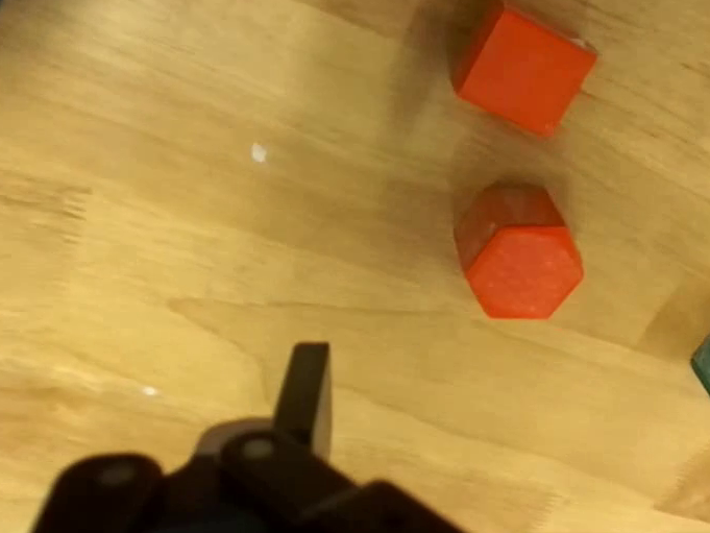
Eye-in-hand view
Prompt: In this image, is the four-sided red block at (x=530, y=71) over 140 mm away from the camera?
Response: Yep.

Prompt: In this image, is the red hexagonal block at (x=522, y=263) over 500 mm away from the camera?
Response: Nope.

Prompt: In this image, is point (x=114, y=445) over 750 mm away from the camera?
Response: Nope.

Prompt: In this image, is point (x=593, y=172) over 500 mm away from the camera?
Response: Nope.

